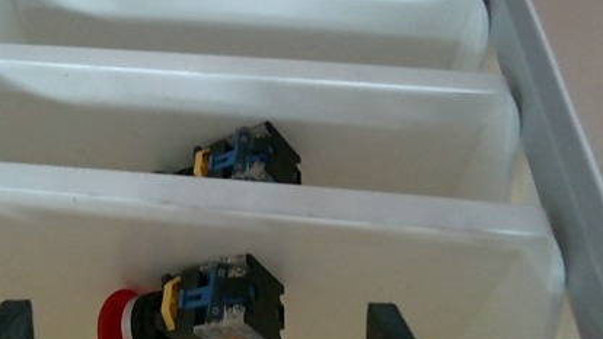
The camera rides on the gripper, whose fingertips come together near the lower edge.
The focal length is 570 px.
how far left or right do the fingers have to go to be in line with the red-capped button near (187, 307)
(in inches)
Answer: left: 0.4 inches
Question for the scene: gripper goes 0.68 inches ahead in its facing direction — is the stacked white drawers near (201, 202) still beyond it? Yes or no?
Answer: yes
What's the camera depth reading for the red-capped button near (187, 307), in inches?
Answer: 9.1 inches
Is the robot's tool lined up with the stacked white drawers near (201, 202), allowing 1.6 inches of error? Yes or no?
Answer: yes
